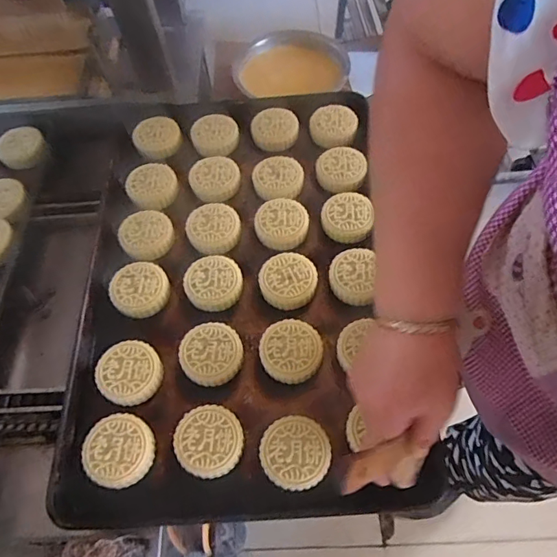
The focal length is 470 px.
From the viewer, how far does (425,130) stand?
340 millimetres

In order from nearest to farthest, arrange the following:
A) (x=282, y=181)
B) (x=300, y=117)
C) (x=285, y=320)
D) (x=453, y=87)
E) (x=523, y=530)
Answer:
(x=453, y=87) → (x=285, y=320) → (x=282, y=181) → (x=300, y=117) → (x=523, y=530)

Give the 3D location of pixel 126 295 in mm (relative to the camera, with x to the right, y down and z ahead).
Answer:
(-189, 21, 582)

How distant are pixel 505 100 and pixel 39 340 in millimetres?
586

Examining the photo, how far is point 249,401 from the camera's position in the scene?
1.740 ft

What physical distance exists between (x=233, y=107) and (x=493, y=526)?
1.040 meters

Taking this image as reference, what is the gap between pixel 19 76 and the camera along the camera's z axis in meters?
0.789

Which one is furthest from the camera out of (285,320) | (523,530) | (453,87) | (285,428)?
(523,530)

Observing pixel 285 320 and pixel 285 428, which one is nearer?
pixel 285 428

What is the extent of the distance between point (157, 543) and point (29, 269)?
1.306 ft

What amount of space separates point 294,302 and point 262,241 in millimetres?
106

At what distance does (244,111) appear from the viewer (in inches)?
29.48

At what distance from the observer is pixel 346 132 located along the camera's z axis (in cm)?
70.5

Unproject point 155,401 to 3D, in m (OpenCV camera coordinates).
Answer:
(-0.142, 0.142, 0.539)

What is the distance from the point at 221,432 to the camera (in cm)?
49.1

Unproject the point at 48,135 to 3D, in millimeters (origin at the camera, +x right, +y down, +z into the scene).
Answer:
(-380, -236, 771)

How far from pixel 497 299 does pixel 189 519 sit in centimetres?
42.9

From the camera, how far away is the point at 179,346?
1.783 ft

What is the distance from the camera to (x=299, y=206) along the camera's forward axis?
0.639 metres

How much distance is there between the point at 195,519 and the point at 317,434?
143 millimetres

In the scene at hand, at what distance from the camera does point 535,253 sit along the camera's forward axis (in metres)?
0.456

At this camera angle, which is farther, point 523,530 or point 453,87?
point 523,530

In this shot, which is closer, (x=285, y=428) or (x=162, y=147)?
(x=285, y=428)
